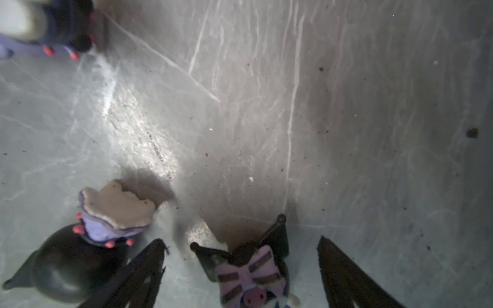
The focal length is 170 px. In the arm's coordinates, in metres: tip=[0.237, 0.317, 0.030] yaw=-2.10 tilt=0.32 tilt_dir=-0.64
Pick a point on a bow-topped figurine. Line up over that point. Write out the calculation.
Bow-topped figurine: at (251, 275)
Going straight down, the gripper lands at: (239, 247)
Offset right in the picture ~ 0.005 m
Offset up in the picture ~ -0.002 m
Picture right, in the arm's axes = (cos(yaw), sin(yaw)) = (cos(-2.10), sin(-2.10)) = (-0.505, -0.863)
Picture up, in the arm's axes = (-sin(yaw), cos(yaw)) = (0.863, -0.505)
Move = offset right * picture right + offset up * picture up = 0.005 * (-0.505, -0.863) + (-0.002) * (0.863, -0.505) = (-0.004, -0.003) m
New position = tip + move = (0.237, 0.317) + (-0.004, -0.003) = (0.233, 0.314) m
Length of the move = sqrt((-0.004)**2 + (-0.003)**2) = 0.005 m
Lined up before moving (within 0.02 m)? 0.005 < 0.02, so yes
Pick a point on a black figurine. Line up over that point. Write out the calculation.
Black figurine: at (80, 253)
Going straight down, the gripper lands at: (239, 247)
Offset right in the picture ~ -0.072 m
Offset up in the picture ~ 0.009 m (measured parallel to the ground, though from here the point appears below the landing spot)
Picture right, in the arm's axes = (cos(yaw), sin(yaw)) = (cos(-2.10), sin(-2.10)) = (-0.505, -0.863)
Picture up, in the arm's axes = (-sin(yaw), cos(yaw)) = (0.863, -0.505)
Move = offset right * picture right + offset up * picture up = -0.072 * (-0.505, -0.863) + 0.009 * (0.863, -0.505) = (0.044, 0.058) m
New position = tip + move = (0.237, 0.317) + (0.044, 0.058) = (0.281, 0.375) m
Length of the move = sqrt(0.044**2 + 0.058**2) = 0.073 m
Lined up before moving (within 0.02 m)? 0.073 >= 0.02, so no
